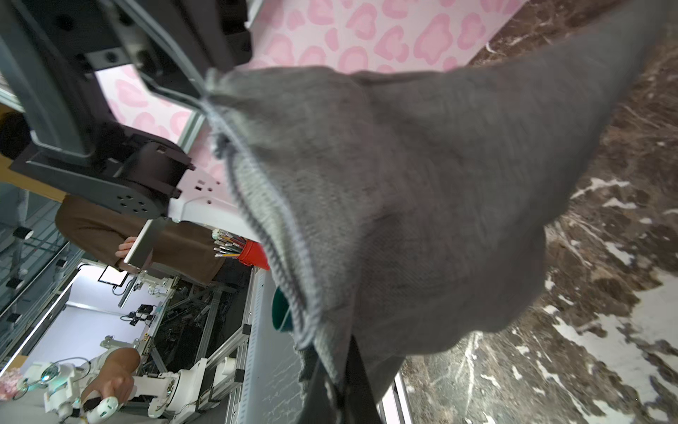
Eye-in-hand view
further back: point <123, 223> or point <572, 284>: point <123, 223>
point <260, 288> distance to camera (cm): 83
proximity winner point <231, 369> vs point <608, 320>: point <608, 320>
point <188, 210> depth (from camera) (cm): 32
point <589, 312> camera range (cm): 22
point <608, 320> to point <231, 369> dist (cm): 85
